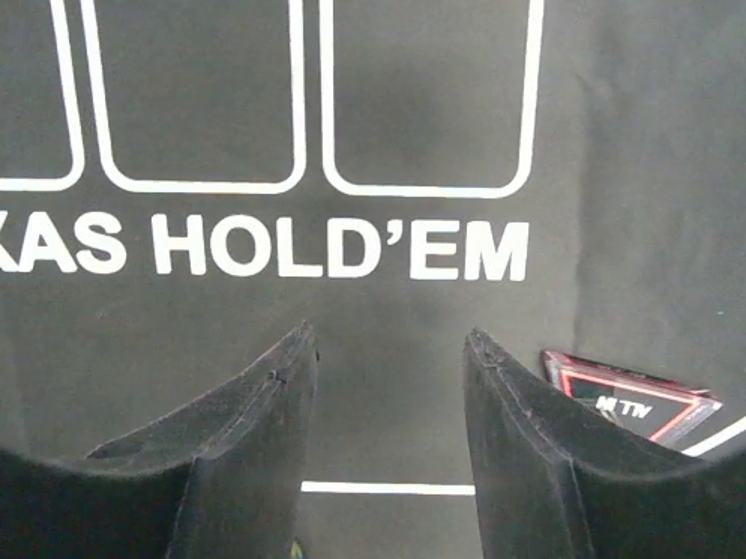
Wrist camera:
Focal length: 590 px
Question: from the fingertips, is the triangle at (x=661, y=409) under 20 centimetres away
Return a boolean.
Answer: true

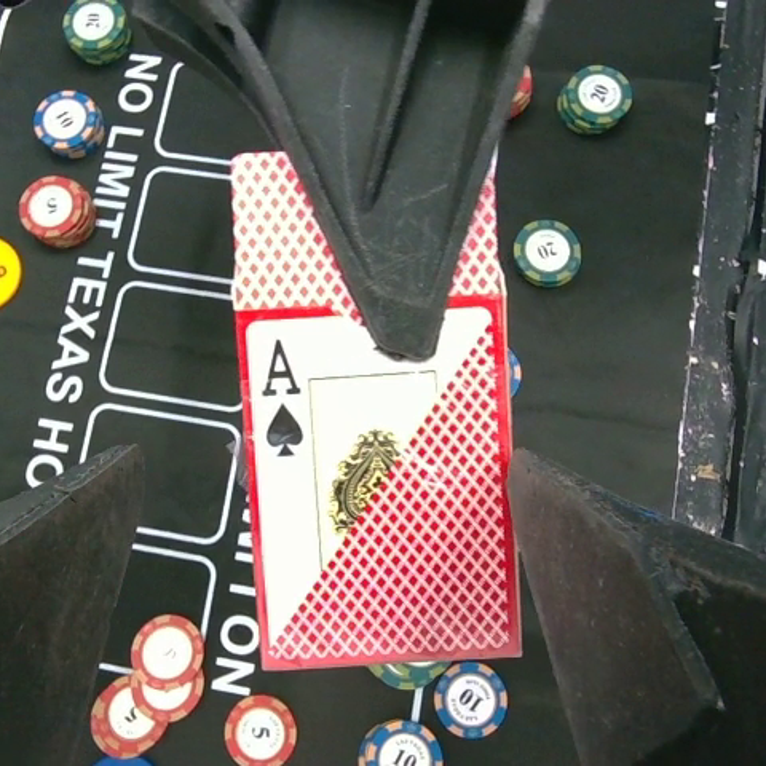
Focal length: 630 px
Question: from the fingertips, is the red-and-cream round chip at (x=260, y=730) under 60 centimetres away
Return a boolean.
Answer: true

